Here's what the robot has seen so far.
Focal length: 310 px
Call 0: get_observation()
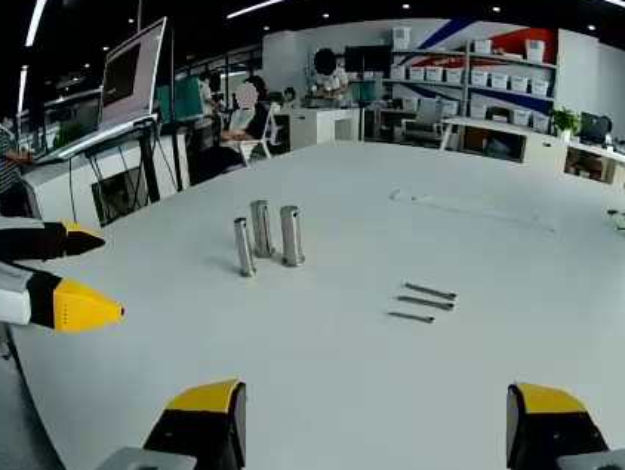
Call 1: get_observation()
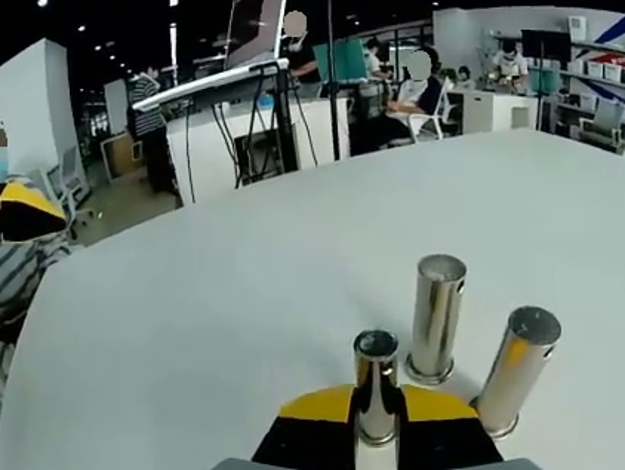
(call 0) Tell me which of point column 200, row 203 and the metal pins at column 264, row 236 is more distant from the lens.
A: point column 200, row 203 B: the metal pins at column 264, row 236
A
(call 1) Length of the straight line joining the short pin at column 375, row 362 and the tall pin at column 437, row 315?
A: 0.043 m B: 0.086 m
A
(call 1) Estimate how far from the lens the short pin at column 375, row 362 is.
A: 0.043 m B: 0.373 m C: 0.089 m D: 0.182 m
C
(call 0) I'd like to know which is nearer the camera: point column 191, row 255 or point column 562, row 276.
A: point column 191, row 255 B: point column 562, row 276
B
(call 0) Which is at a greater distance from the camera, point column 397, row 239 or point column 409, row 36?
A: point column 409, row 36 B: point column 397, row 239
A
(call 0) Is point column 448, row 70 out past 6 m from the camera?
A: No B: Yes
A
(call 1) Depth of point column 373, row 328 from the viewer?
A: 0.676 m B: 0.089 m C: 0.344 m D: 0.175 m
D
